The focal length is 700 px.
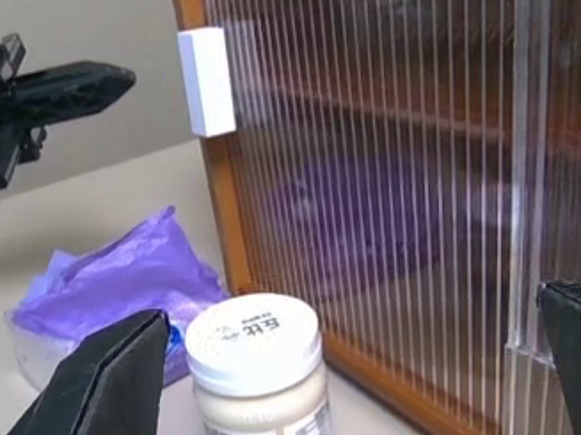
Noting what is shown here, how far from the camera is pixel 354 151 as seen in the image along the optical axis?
0.32 m

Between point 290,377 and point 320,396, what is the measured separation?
0.076 ft

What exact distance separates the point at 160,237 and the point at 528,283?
0.21m

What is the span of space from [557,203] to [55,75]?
292 mm

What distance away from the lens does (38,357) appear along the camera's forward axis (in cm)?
36.4

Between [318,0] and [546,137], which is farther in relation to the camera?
[318,0]

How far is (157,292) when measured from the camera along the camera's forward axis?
384 millimetres

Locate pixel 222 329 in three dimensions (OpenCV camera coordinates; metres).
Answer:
(-0.026, 0.043, 0.265)

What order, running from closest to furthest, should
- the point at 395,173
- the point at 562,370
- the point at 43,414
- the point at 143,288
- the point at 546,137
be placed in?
the point at 43,414
the point at 562,370
the point at 546,137
the point at 395,173
the point at 143,288

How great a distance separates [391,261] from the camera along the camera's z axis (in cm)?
31.3

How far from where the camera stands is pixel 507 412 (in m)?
0.27

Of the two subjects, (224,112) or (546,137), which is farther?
(224,112)

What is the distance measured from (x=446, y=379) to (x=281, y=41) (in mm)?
176

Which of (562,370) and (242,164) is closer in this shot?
(562,370)

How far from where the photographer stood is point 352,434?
330mm

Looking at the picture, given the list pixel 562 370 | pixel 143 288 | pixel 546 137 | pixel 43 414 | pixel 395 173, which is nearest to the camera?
pixel 43 414

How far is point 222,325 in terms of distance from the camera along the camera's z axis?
10.52 inches

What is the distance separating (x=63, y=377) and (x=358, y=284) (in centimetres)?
26.2

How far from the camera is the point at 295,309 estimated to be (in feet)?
0.88

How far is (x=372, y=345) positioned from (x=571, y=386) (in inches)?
9.58

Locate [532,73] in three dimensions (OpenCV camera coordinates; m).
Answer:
(0.076, -0.045, 0.225)

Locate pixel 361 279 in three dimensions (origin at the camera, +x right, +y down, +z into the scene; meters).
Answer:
(0.034, 0.030, 0.335)

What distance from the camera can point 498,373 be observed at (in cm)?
27.4
